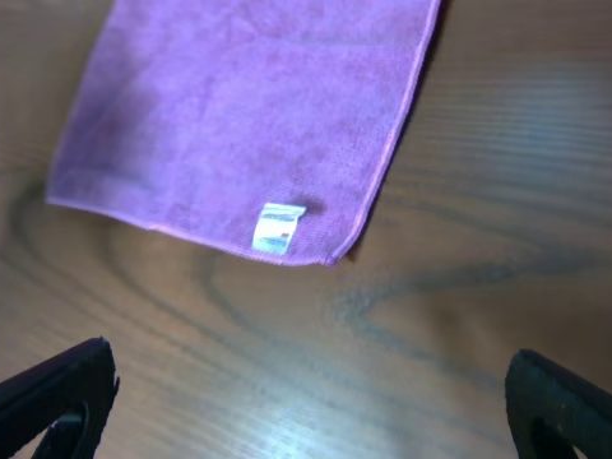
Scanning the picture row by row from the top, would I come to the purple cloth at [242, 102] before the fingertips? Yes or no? yes
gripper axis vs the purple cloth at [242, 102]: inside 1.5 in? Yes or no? no
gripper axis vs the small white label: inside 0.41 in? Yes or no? no
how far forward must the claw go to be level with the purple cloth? 8.1 in
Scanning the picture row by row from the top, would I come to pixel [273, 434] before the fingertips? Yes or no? no
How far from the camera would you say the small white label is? 8.8 in
